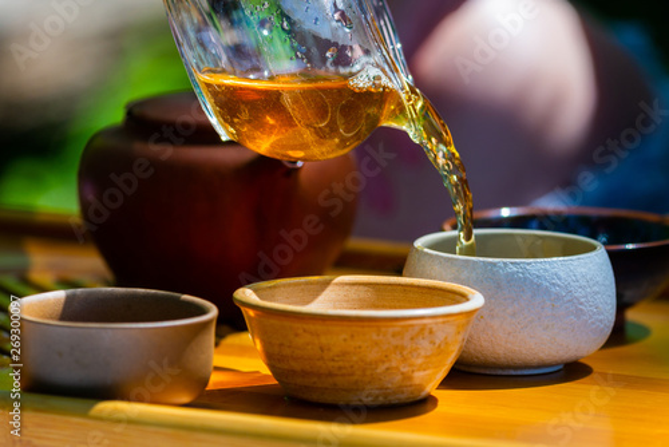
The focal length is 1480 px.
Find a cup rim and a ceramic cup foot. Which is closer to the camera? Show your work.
Cup rim: at (361, 315), depth ≈ 43.3 cm
Ceramic cup foot: at (509, 370), depth ≈ 50.2 cm
Compare the depths: 43.3 < 50.2
Answer: cup rim
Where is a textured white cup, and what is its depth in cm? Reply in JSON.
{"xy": [525, 296], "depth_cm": 48.4}
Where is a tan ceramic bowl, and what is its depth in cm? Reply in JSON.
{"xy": [357, 335], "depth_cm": 43.6}
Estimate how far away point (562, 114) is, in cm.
69.8
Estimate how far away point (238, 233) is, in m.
0.55
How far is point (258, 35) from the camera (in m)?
0.48
